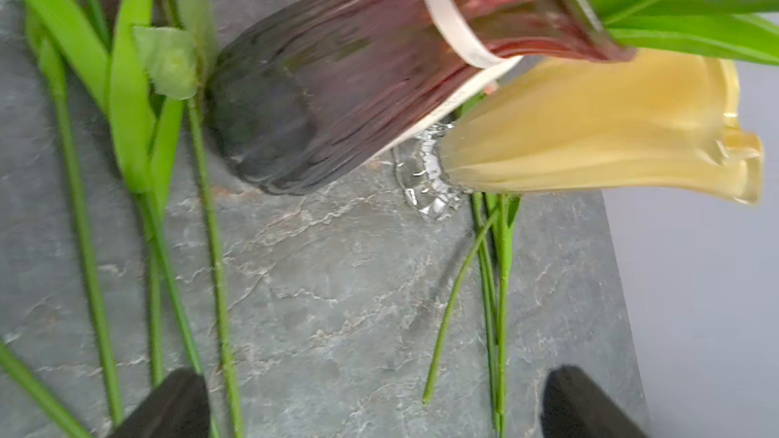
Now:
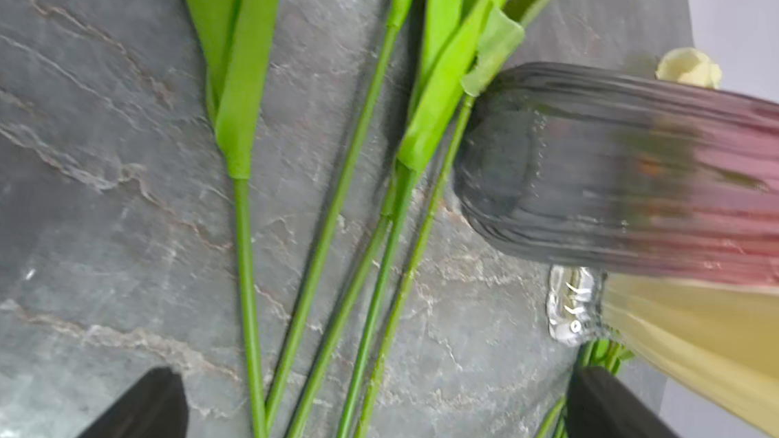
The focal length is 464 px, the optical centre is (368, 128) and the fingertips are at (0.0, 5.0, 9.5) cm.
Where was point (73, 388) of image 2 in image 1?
out of view
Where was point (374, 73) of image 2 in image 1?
[64, 141]
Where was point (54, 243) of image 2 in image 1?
out of view
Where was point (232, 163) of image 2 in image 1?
out of view
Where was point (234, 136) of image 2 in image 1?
out of view
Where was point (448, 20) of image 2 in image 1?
[96, 63]
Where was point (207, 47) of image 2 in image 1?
out of view
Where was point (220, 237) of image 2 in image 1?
out of view
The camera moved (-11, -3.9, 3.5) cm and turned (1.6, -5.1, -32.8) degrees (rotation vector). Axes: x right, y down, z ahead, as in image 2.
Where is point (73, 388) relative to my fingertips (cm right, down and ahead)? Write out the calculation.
Match in image 1: out of view, so can't triangulate
Depth ≈ 13.4 cm
Right of the camera ≈ -8.5 cm
Down from the camera ≈ 7.0 cm
From the fingertips = (right, down, depth) - fingertips = (-8.5, 7.0, 13.4) - (0.0, 5.0, 9.5) = (-8.5, 2.0, 3.9) cm
Is that point where the fingertips would close? no
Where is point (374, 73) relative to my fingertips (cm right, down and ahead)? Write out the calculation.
Match in image 1: (64, 141)
Lens distortion: small
Without the rotation = (64, 141) rotated by (-1.6, 5.1, 32.8) degrees = (154, 5)
Parallax in x = 154 - 374 = -220 px
Pixels from centre = 154 - 368 = -214 px
Depth = (focal length · move right - pixels from centre · move ahead) / parallax = (464 · (-11) - (-214) · 3.5) / (-220) = (-5104 - (-749)) / (-220) = -4355 / (-220) = 19.8 cm
Right of the camera ≈ 0.3 cm
Down from the camera ≈ -2.2 cm
From the fingertips = (right, down, depth) - fingertips = (0.3, -2.2, 19.8) - (0.0, 5.0, 9.5) = (0.3, -7.2, 10.3) cm
Is that point where the fingertips would close? no
